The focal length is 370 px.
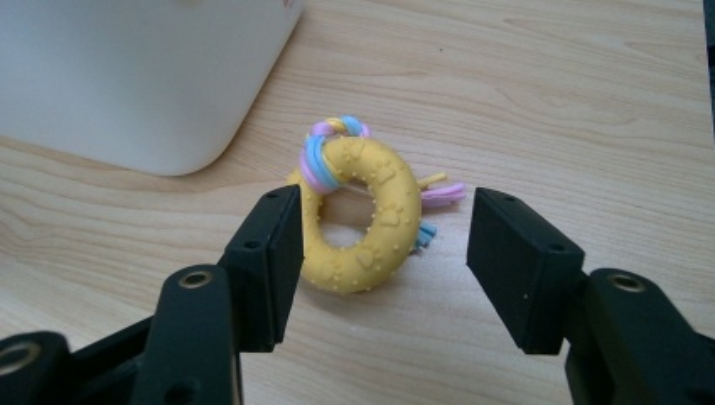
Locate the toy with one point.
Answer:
(363,221)

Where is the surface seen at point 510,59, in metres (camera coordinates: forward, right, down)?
(0.229, 0.097, -0.090)

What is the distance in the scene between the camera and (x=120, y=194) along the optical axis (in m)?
0.201

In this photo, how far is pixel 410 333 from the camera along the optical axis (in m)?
0.162

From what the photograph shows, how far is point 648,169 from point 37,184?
1.104 feet

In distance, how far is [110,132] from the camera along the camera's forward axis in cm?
15.8

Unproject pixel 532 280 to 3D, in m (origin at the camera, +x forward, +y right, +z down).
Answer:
(0.076, 0.037, 0.016)

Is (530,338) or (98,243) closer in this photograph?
(530,338)

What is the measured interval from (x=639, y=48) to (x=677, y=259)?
0.140m

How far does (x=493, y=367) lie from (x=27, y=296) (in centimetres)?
22.2

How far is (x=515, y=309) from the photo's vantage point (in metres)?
0.083

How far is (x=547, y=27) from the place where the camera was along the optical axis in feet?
0.787

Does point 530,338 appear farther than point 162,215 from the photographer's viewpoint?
No

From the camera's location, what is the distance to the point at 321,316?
0.167m

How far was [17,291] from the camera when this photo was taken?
7.11 inches

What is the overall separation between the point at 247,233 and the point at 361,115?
149 millimetres

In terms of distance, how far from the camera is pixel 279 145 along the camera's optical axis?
0.209 meters

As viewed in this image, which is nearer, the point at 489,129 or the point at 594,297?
the point at 594,297
